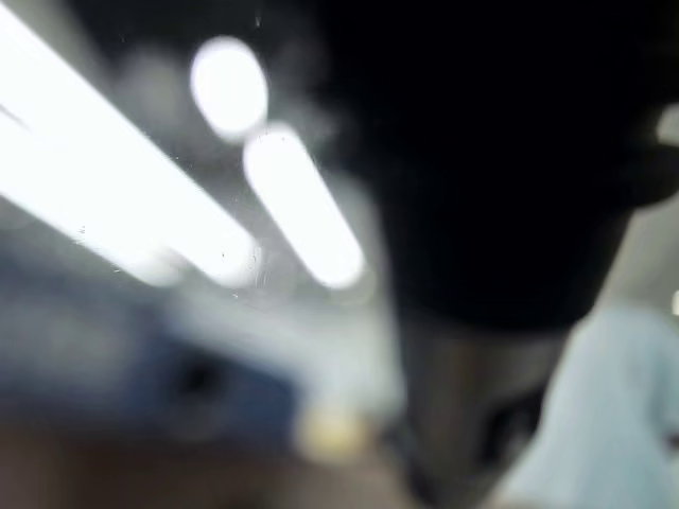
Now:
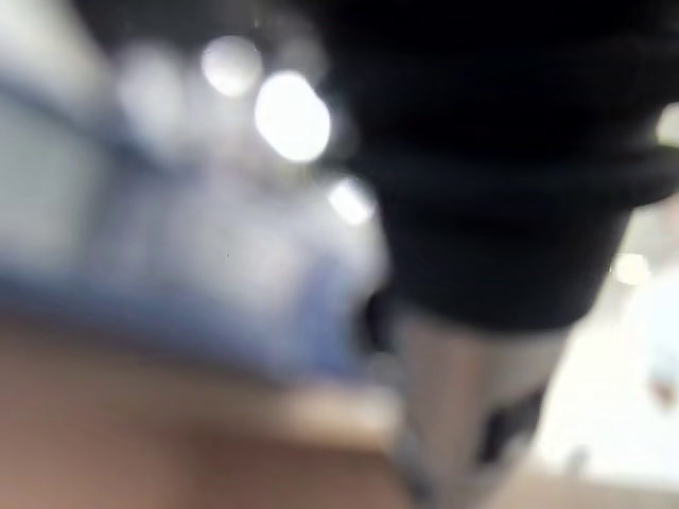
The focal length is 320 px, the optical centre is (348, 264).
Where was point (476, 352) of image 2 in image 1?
moved
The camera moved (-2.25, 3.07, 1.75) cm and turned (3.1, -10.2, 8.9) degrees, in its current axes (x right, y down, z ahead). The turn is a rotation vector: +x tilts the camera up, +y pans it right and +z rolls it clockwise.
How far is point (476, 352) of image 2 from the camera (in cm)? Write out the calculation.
Same point in image 1: it moved, so can't triangulate
Estimated depth: about 7.1 cm
